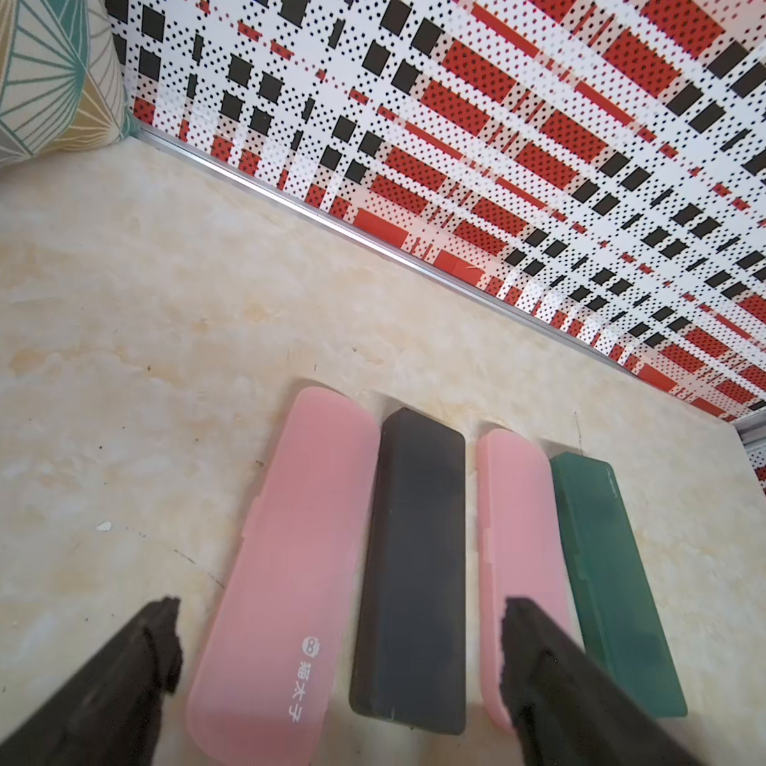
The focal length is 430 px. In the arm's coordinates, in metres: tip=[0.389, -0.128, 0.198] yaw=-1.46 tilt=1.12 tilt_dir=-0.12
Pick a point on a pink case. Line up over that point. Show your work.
Pink case: pixel (264, 676)
Going straight down, the gripper lands at: (188, 664)
Gap right in the picture ≈ 0.043 m
Gap up in the picture ≈ -0.006 m
Picture right, in the arm's axes = (cos(yaw), sin(yaw)) = (cos(-1.46), sin(-1.46)) = (0.111, -0.994)
Picture up, in the arm's axes = (-sin(yaw), cos(yaw)) = (0.994, 0.111)
Move = gap right × picture right + gap up × picture up = 0.043 × (0.111, -0.994) + (-0.006) × (0.994, 0.111) = (-0.001, -0.043) m
New position = tip + move = (0.389, -0.128) + (-0.001, -0.043) = (0.388, -0.171) m
Length of the move = √((-0.001)² + (-0.043)²) = 0.043 m
Lined up to begin with (within 0.02 m)? 0.043 ≥ 0.02, so no
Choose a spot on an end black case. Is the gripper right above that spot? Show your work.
End black case: pixel (409, 671)
Going straight down, the gripper lands at: (188, 664)
Gap right in the picture ≈ 0.124 m
Gap up in the picture ≈ -0.003 m
Picture right, in the arm's axes = (cos(yaw), sin(yaw)) = (cos(-1.46), sin(-1.46)) = (0.111, -0.994)
Picture up, in the arm's axes = (-sin(yaw), cos(yaw)) = (0.994, 0.111)
Move = gap right × picture right + gap up × picture up = 0.124 × (0.111, -0.994) + (-0.003) × (0.994, 0.111) = (0.011, -0.124) m
New position = tip + move = (0.389, -0.128) + (0.011, -0.124) = (0.400, -0.252) m
Length of the move = √(0.011² + (-0.124)²) = 0.124 m
Lined up (within 0.02 m)? 0.124 ≥ 0.02, so no
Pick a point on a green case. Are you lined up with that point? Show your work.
Green case: pixel (618, 613)
Going straight down, the gripper lands at: (188, 664)
Gap right in the picture ≈ 0.330 m
Gap up in the picture ≈ 0.038 m
Picture right, in the arm's axes = (cos(yaw), sin(yaw)) = (cos(-1.46), sin(-1.46)) = (0.111, -0.994)
Picture up, in the arm's axes = (-sin(yaw), cos(yaw)) = (0.994, 0.111)
Move = gap right × picture right + gap up × picture up = 0.330 × (0.111, -0.994) + 0.038 × (0.994, 0.111) = (0.074, -0.324) m
New position = tip + move = (0.389, -0.128) + (0.074, -0.324) = (0.463, -0.452) m
Length of the move = √(0.074² + (-0.324)²) = 0.332 m
Lined up (within 0.02 m)? 0.332 ≥ 0.02, so no
